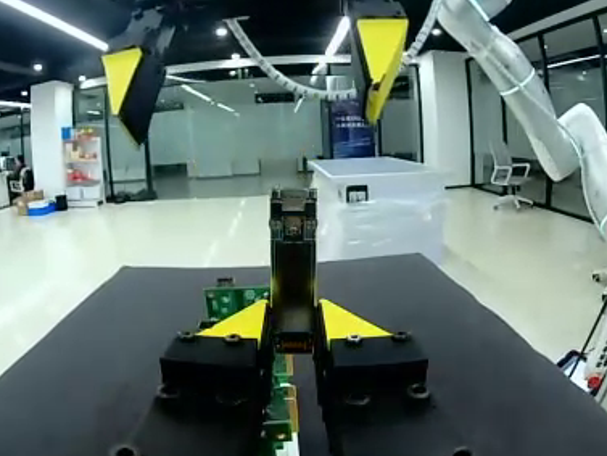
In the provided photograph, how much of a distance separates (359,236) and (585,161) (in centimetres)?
184.5

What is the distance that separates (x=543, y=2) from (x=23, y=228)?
301.50 inches

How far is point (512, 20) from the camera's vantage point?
3.349 metres

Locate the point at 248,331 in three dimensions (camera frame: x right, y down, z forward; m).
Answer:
(-0.016, 0.031, 0.098)

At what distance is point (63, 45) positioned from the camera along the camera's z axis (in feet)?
11.781

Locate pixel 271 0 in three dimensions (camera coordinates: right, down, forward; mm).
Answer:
(-17, -119, 150)

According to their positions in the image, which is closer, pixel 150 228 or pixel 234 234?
pixel 234 234

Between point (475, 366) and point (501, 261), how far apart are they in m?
2.619

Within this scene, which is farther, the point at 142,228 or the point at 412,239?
the point at 142,228

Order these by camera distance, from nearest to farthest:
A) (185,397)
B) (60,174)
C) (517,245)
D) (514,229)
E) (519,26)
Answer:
(185,397) < (517,245) < (514,229) < (519,26) < (60,174)

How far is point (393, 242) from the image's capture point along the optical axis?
2410mm

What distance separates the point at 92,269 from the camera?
8.493 ft

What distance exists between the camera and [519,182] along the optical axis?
162.28 inches

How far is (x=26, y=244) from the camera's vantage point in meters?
3.094

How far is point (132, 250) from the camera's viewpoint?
3.098 m

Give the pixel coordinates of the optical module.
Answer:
(293, 244)

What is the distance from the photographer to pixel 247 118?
17.472 ft

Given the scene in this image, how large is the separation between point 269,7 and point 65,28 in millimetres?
4128
